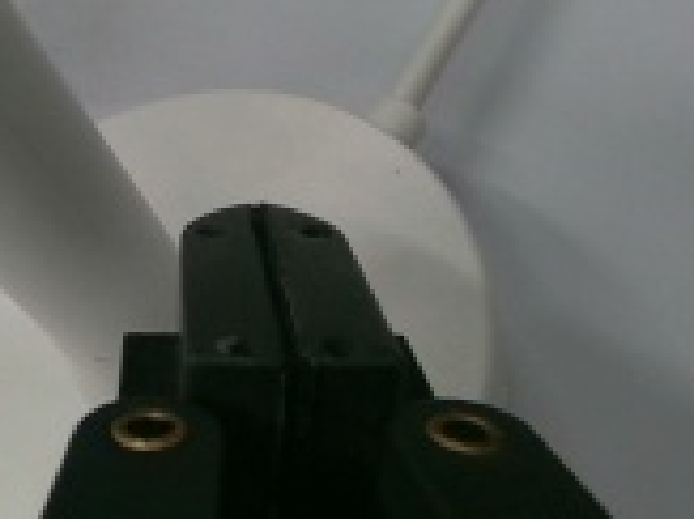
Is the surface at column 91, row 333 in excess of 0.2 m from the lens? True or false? false
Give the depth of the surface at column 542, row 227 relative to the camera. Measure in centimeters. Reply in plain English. The estimated depth of the surface at column 542, row 227 from the camera is 17.5 cm.
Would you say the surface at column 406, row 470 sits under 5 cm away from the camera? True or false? false
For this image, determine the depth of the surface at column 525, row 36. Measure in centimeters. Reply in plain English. Measured from the camera, the surface at column 525, row 36 is 19.7 cm away.
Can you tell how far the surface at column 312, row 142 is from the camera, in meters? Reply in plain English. The depth of the surface at column 312, row 142 is 0.157 m.
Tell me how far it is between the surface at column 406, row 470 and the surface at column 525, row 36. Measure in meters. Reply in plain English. The surface at column 406, row 470 and the surface at column 525, row 36 are 0.145 m apart.
